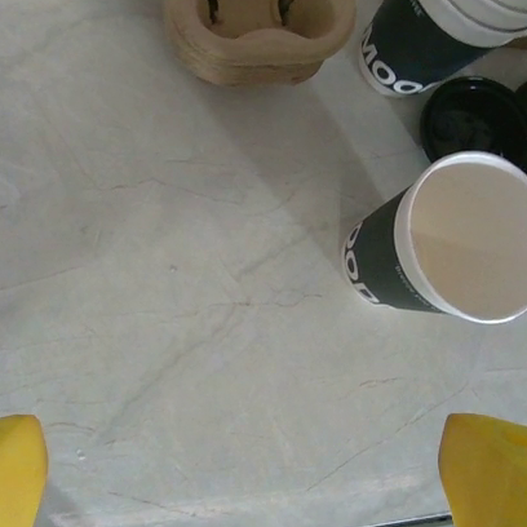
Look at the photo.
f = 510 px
If this shot were displayed unmirrored, unlike a selfie preview, is the brown cup carrier on the left or right of the round black lid?
=> Left
Suppose the left side of the image were blacked out. Would the round black lid be hidden?
=> No
